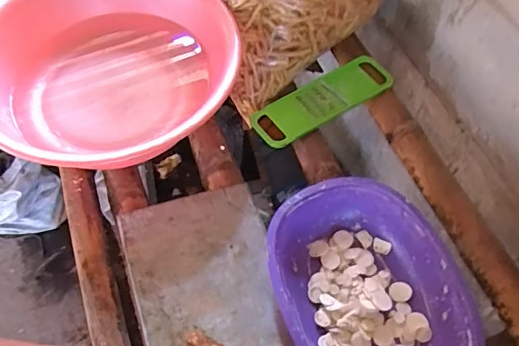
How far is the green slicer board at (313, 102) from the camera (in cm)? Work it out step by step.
Opposite edges: (259, 136), (383, 67)
Actual span ≈ 24.0 cm
Span in pixels = √((383 - 259)² + (136 - 67)²) = 142 px
Focal length ≈ 480 px
Distance = focal length × actual span / span in pixels = 480 × 24.0 / 142 = 81.1 cm
